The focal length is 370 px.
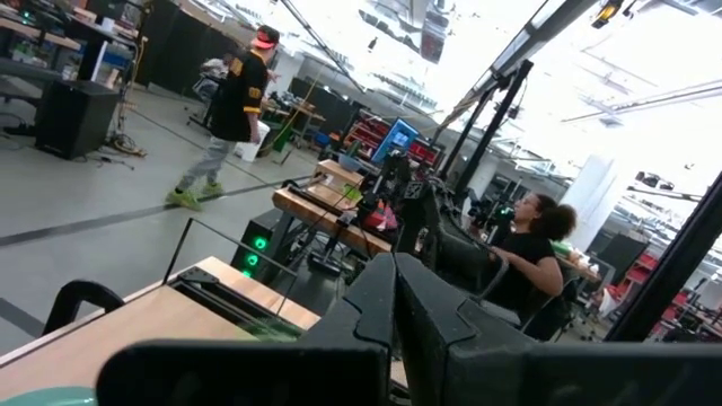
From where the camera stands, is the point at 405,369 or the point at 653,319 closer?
the point at 405,369

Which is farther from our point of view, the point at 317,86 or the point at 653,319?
the point at 317,86

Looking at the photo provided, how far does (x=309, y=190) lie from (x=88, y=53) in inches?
122.69

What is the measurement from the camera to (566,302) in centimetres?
196.9

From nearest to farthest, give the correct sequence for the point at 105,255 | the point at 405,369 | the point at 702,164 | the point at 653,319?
the point at 405,369, the point at 653,319, the point at 105,255, the point at 702,164

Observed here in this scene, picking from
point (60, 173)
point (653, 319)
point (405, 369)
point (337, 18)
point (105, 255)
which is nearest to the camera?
point (405, 369)

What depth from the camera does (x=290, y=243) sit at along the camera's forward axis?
2.247 metres

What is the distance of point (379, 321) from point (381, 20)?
17.513 feet

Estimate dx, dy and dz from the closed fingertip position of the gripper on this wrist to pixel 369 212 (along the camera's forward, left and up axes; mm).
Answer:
(1764, -21, -15)

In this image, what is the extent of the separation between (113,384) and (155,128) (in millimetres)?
5707

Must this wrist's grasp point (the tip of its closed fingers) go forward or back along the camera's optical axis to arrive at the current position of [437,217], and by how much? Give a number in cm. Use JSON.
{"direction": "forward", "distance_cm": 46.2}

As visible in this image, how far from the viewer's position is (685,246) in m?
0.556

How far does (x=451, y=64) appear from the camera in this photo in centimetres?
474.4

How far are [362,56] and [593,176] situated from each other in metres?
3.325

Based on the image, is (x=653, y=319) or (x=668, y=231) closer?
(x=653, y=319)

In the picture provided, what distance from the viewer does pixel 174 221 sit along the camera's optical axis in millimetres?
2813

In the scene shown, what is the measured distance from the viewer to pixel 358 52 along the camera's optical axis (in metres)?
4.988

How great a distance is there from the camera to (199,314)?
0.602 metres

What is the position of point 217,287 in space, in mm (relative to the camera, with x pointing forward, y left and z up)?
(740, 297, -165)

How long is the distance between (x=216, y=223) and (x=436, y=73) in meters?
3.389

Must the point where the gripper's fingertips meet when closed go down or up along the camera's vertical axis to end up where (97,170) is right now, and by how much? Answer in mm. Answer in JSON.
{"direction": "up", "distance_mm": 309}

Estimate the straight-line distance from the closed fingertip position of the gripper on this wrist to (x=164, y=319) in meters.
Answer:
0.569

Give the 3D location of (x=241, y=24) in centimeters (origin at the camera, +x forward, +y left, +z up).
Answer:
(508.6, 169.9, 254.7)

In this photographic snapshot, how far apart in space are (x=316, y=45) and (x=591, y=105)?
359.9 cm

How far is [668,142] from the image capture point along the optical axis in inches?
161.88

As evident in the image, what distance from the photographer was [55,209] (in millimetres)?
2233

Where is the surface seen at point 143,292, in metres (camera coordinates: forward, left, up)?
(0.600, 0.363, -0.144)
